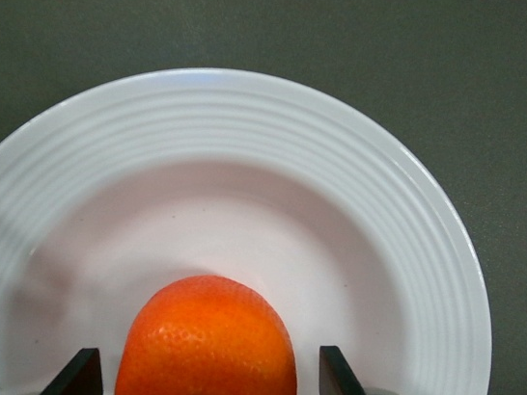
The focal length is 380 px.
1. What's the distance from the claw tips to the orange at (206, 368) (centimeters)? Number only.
4.7
